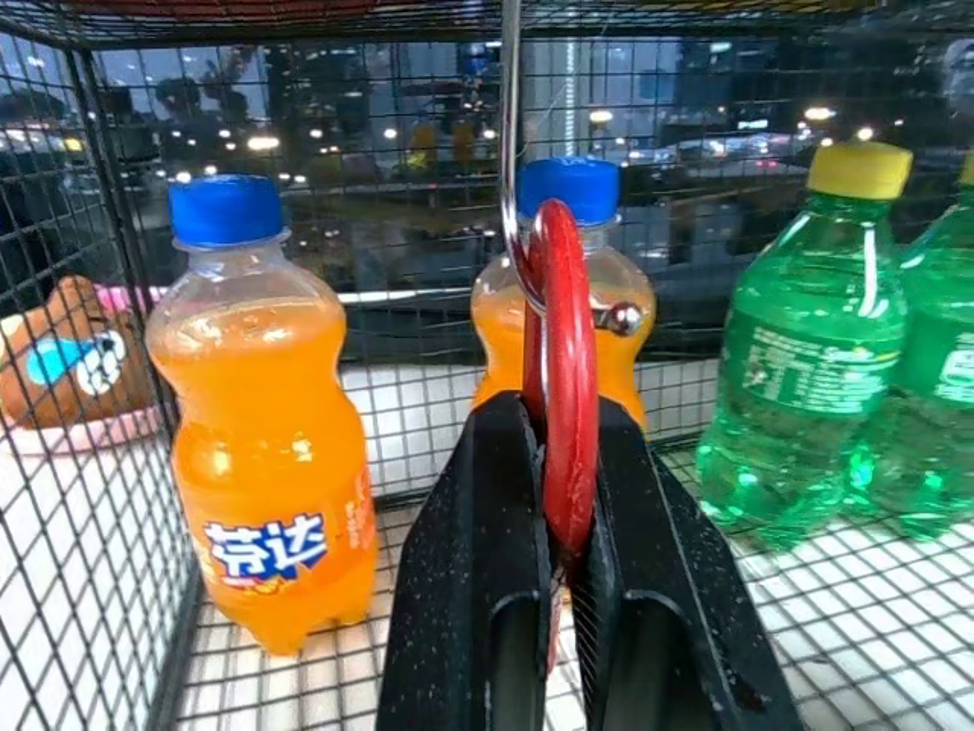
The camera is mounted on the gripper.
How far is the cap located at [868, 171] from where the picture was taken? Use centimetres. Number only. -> 20.5
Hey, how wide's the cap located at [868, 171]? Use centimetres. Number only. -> 1.8
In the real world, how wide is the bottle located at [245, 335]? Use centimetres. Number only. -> 5.8
